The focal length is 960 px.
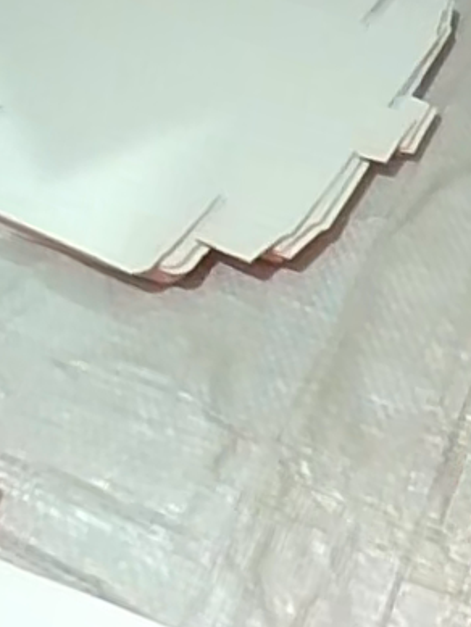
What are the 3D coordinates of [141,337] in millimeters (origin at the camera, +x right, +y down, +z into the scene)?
(-37, 9, 387)

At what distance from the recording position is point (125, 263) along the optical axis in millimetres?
393

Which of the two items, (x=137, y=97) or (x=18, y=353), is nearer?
(x=18, y=353)

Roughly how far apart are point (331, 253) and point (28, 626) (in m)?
0.18

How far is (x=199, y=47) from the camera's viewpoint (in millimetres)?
464

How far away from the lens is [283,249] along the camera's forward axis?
392 mm

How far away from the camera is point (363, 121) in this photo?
0.43 m

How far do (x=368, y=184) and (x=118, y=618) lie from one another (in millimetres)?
202

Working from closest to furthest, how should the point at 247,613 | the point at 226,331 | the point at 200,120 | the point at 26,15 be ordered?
the point at 247,613 → the point at 226,331 → the point at 200,120 → the point at 26,15

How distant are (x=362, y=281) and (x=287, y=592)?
0.13 m

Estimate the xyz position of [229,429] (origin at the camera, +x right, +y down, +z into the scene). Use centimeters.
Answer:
(-0.2, 4.1, 35.9)

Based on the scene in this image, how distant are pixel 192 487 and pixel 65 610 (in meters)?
0.06

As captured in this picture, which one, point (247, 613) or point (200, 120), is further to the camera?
point (200, 120)

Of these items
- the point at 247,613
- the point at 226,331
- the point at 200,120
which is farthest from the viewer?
the point at 200,120

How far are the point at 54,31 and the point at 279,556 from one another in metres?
0.28

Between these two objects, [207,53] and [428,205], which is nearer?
[428,205]

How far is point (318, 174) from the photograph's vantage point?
41.6 cm

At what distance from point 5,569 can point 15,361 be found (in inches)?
3.20

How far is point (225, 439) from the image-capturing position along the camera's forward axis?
356 millimetres

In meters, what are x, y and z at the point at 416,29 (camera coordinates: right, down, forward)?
(0.090, -0.141, 0.462)

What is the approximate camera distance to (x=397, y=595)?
324 mm

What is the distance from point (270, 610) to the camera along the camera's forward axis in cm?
32.7

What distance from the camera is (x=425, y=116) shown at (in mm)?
428
